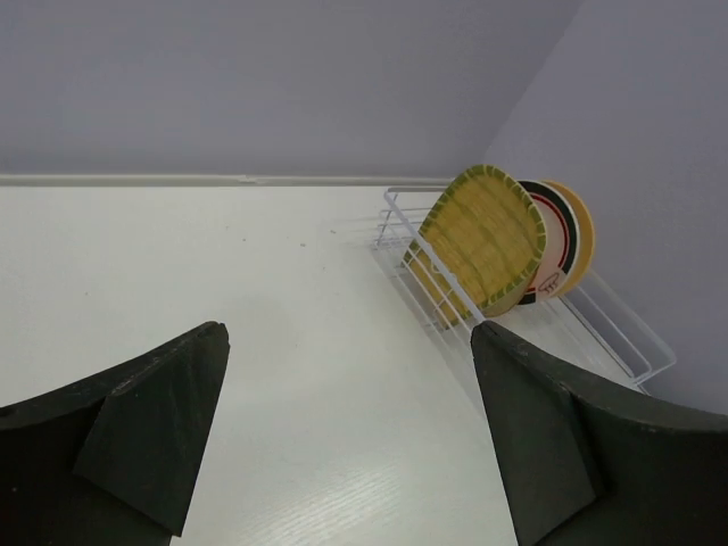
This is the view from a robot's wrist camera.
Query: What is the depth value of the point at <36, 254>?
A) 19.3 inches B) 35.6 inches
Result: A)
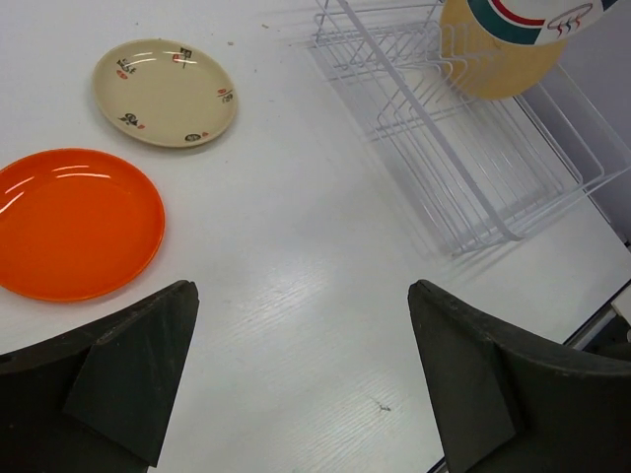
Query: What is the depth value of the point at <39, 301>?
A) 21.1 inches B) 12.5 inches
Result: B)
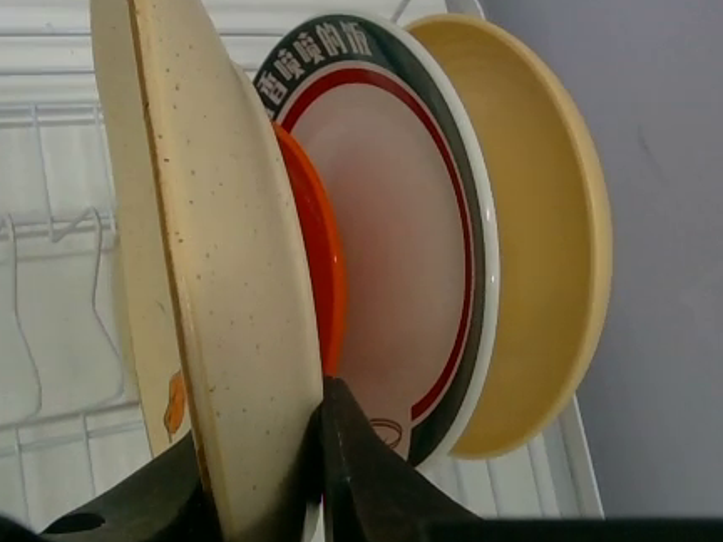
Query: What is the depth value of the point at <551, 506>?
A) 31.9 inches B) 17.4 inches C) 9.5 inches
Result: B)
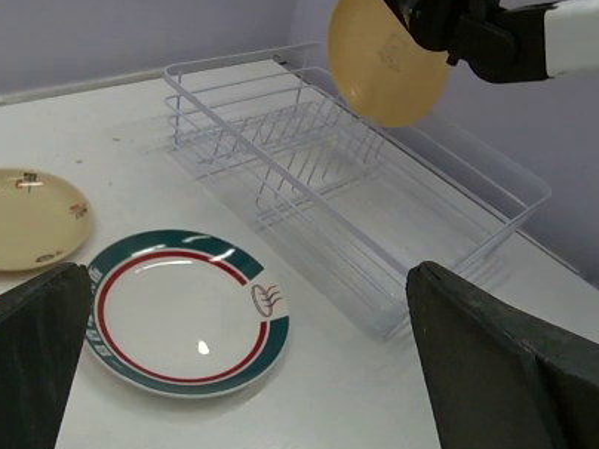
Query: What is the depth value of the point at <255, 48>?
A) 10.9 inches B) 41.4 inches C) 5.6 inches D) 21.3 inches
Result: B)
